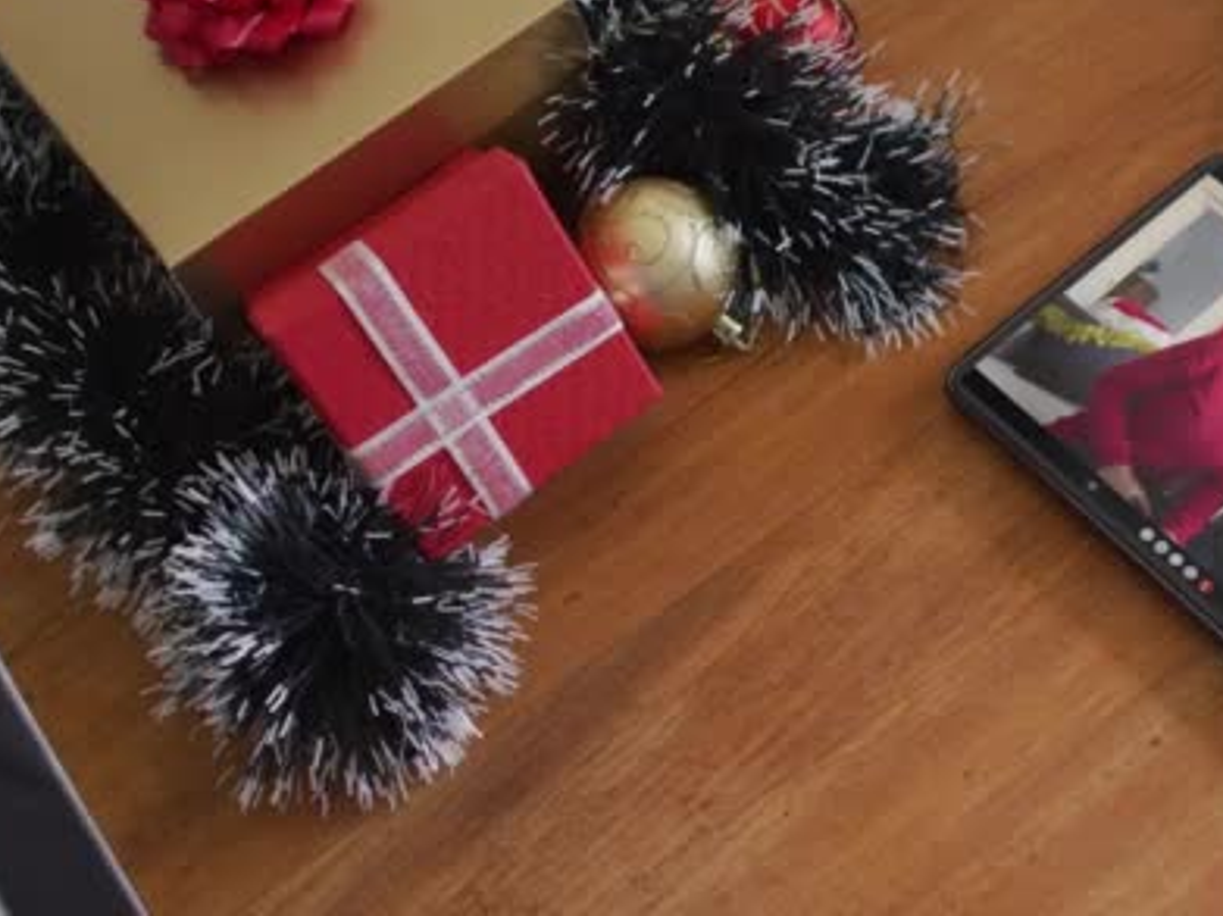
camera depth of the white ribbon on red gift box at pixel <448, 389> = 998 millimetres.
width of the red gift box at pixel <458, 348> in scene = 116 millimetres.
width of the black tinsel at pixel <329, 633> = 141 millimetres.
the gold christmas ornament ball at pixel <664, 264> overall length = 72 millimetres.
